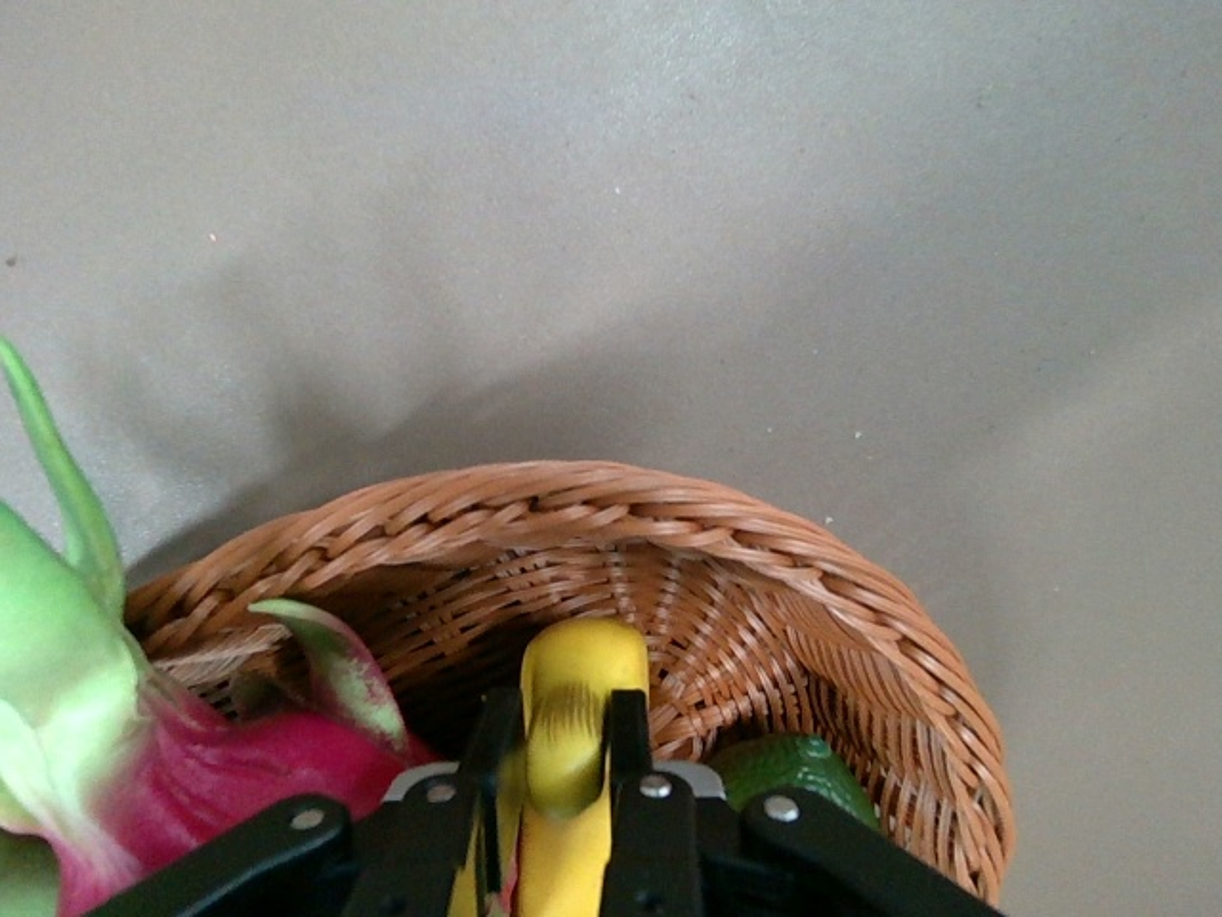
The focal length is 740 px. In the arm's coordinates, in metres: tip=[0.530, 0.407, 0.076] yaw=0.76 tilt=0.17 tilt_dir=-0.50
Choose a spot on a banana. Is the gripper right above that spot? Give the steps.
Banana: pixel (568, 749)
Going straight down, the gripper lands at: (566, 730)
Gap right in the image ≈ 0.000 m
Gap up in the image ≈ 0.006 m, ignoring height (the point only appears below the landing spot because of the viewpoint)
Image right, in the arm's axes = (cos(yaw), sin(yaw)) = (cos(0.76), sin(0.76)) = (0.725, 0.689)
Image up, in the arm's axes = (-sin(yaw), cos(yaw)) = (-0.689, 0.725)
Move = gap right × image right + gap up × image up = 0.000 × (0.725, 0.689) + 0.006 × (-0.689, 0.725) = (-0.004, 0.004) m
New position = tip + move = (0.530, 0.407) + (-0.004, 0.004) = (0.526, 0.411) m
Distance to move = √((-0.004)² + 0.004²) = 0.006 m
Lined up (within 0.02 m)? 0.006 < 0.02, so yes
